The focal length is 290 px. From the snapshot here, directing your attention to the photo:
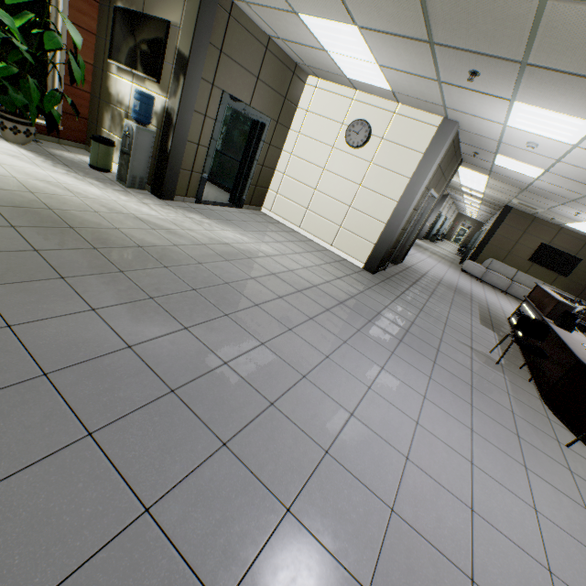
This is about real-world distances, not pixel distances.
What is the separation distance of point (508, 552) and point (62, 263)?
4.06 m

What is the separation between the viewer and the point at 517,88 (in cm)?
352

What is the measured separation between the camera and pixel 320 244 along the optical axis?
288 inches

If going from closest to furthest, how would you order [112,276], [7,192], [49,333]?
[49,333] < [112,276] < [7,192]

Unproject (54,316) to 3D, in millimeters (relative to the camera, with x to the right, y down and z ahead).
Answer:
(-1711, 167, 2102)

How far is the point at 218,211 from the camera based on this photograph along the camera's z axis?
6305 mm

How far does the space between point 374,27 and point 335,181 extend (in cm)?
335

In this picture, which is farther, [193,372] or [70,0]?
[70,0]

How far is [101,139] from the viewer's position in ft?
17.1

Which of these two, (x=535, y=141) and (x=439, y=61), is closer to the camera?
(x=439, y=61)

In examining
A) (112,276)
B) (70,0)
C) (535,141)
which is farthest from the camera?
(70,0)

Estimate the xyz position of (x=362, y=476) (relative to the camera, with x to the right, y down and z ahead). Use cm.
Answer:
(46, 122, 194)

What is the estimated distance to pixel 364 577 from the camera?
4.75ft

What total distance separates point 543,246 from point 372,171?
34.6 ft

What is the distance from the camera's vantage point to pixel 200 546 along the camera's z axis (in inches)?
51.4

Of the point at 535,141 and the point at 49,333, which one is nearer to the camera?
the point at 49,333

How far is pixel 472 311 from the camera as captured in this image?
7.44 meters

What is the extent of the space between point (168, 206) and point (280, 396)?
436cm

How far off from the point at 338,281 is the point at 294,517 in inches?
161

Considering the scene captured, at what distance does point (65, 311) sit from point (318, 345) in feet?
7.32

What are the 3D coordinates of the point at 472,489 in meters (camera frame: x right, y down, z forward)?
(1.37, 1.49, 2.23)

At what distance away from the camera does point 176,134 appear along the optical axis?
499cm

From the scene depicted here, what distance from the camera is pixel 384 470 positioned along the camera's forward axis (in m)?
2.06
